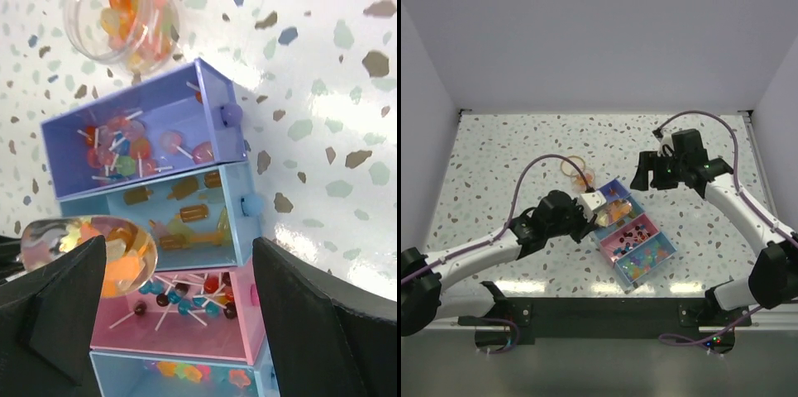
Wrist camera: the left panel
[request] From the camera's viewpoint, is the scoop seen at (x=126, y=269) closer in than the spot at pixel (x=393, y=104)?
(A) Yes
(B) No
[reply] A
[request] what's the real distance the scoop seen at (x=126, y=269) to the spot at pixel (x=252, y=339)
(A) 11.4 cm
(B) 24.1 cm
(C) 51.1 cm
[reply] A
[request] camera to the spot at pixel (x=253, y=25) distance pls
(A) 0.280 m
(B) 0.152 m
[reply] A
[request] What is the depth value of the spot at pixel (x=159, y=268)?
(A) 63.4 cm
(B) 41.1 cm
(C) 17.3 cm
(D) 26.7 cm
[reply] D
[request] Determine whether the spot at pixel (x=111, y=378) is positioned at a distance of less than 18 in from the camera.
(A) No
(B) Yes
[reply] B
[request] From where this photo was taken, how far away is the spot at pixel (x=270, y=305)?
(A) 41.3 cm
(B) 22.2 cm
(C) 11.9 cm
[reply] C
